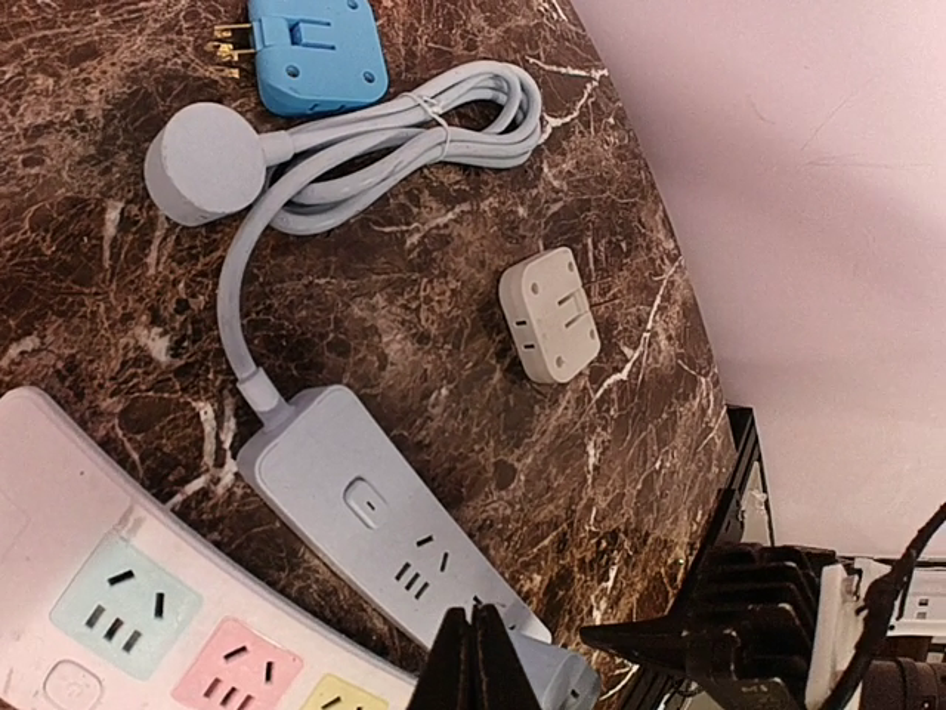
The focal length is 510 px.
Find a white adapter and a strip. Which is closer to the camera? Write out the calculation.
White adapter: at (550, 315), depth: about 25.4 cm
Strip: at (370, 511), depth: about 16.1 cm
Depths: 16.1 < 25.4
Closer: strip
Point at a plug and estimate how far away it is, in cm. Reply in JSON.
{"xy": [555, 681], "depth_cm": 15.9}
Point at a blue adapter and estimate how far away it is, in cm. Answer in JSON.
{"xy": [315, 52], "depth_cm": 17.1}
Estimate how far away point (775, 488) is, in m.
0.60
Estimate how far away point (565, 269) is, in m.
0.26
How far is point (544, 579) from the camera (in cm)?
26.3
